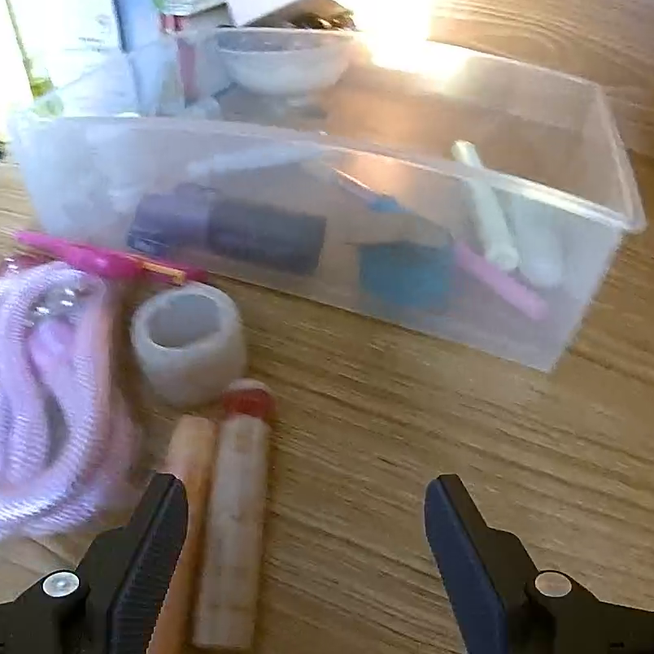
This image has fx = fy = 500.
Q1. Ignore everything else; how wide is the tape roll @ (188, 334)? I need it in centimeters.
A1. 3.6 cm

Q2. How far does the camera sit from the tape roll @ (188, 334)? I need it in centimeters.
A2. 17.0 cm

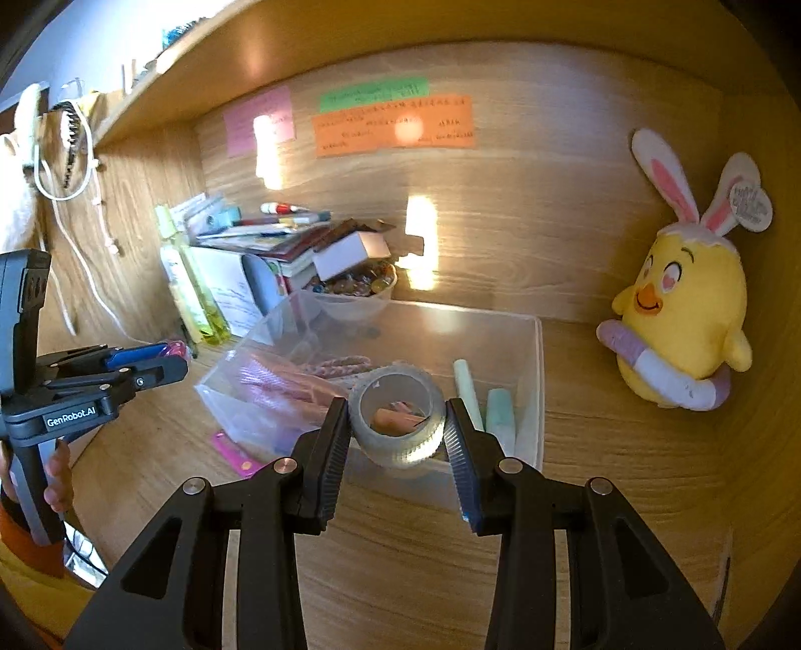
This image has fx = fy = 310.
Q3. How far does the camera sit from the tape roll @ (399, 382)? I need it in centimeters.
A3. 11.9 cm

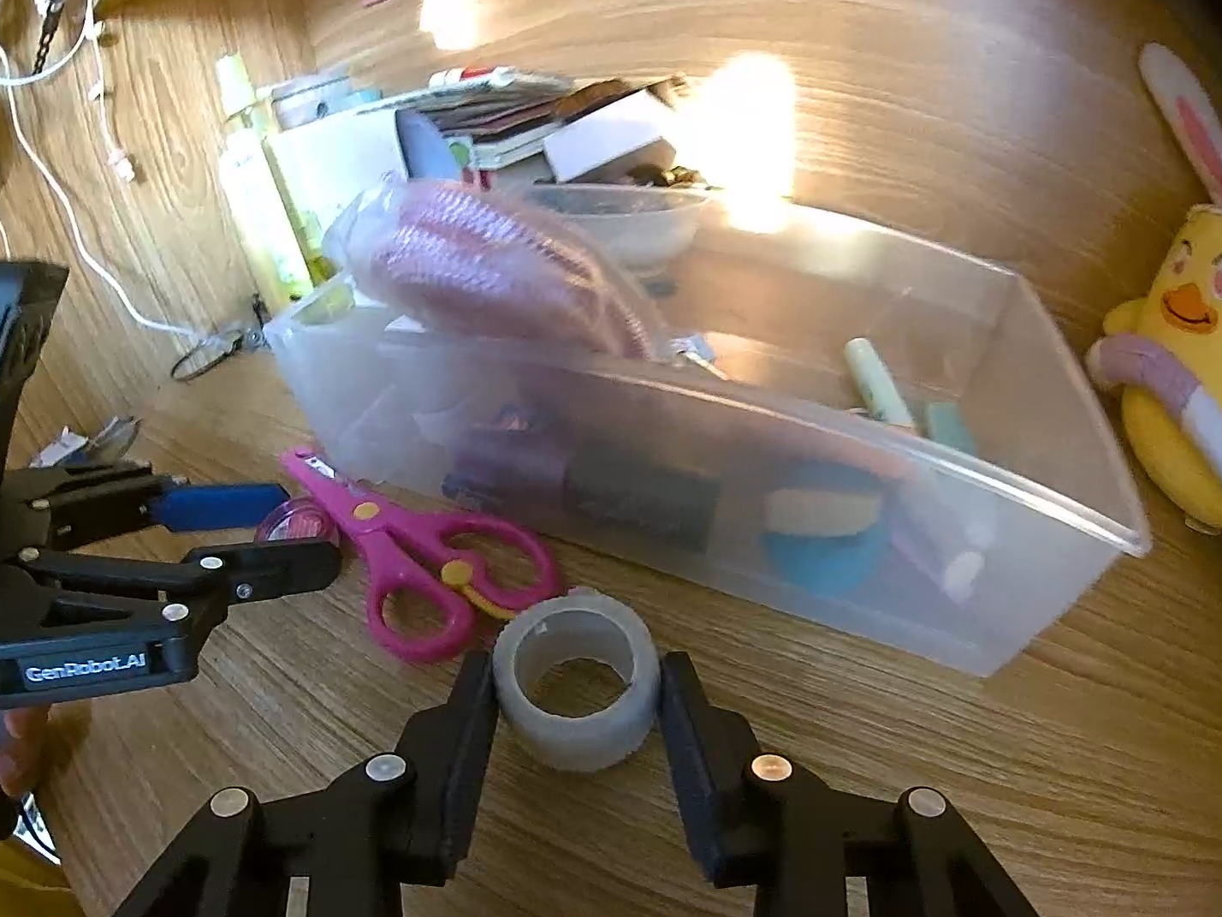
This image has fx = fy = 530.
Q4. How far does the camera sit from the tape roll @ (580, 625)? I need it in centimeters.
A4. 12.4 cm

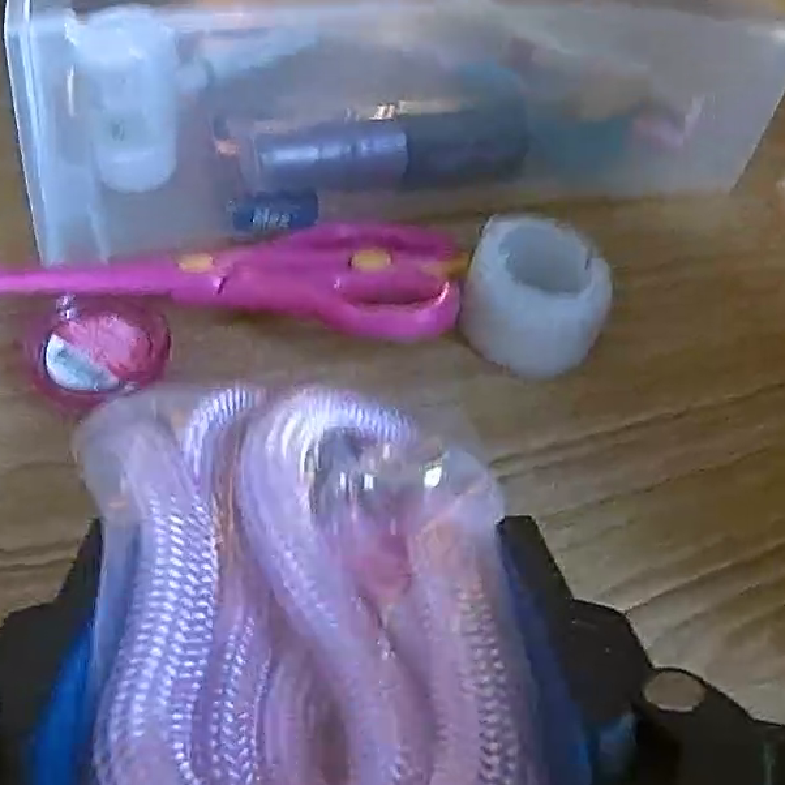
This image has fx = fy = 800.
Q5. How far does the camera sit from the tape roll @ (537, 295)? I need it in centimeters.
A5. 18.8 cm

